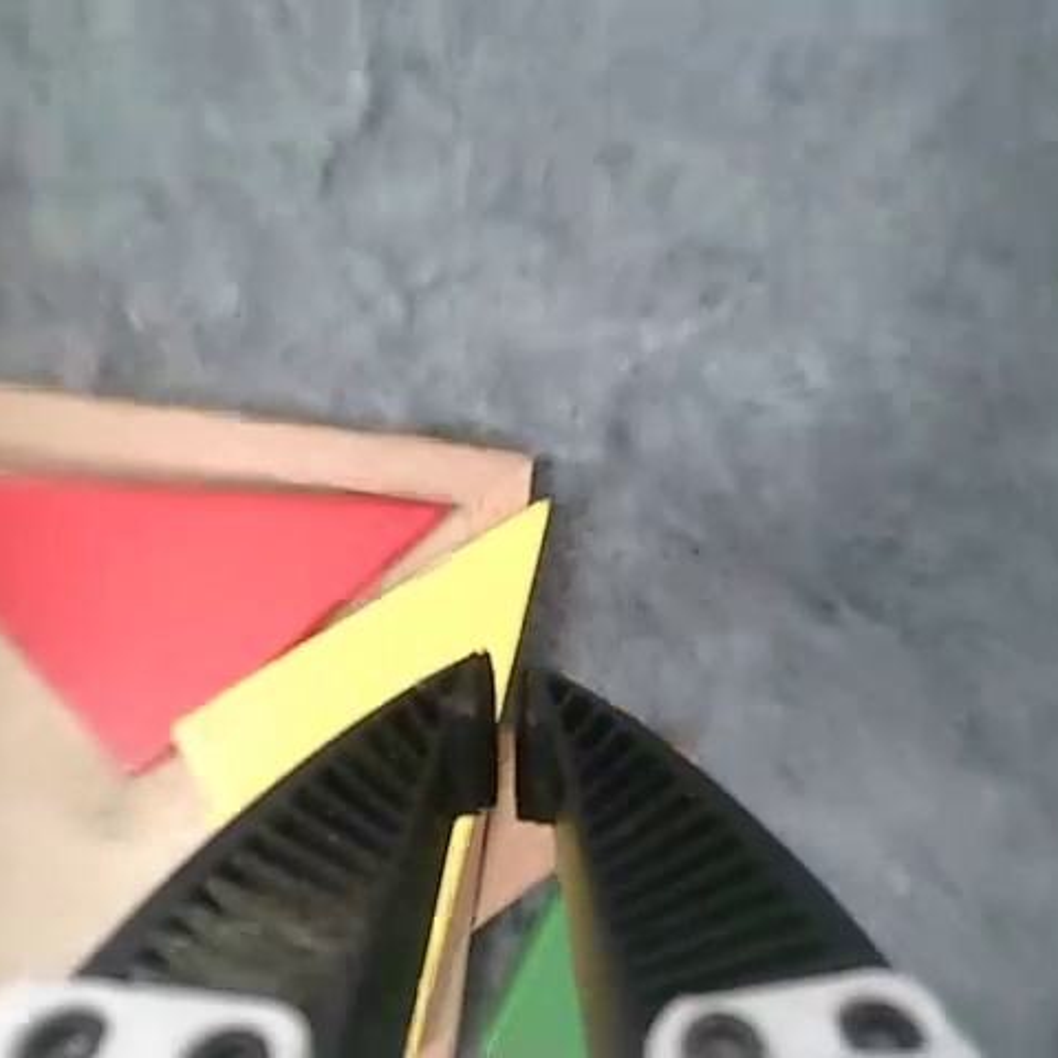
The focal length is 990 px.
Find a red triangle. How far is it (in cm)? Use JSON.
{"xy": [144, 596], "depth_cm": 16.4}
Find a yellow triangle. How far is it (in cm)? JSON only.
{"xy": [461, 607], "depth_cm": 16.4}
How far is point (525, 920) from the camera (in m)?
0.175
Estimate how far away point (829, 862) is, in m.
0.176
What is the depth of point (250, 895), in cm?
8.6
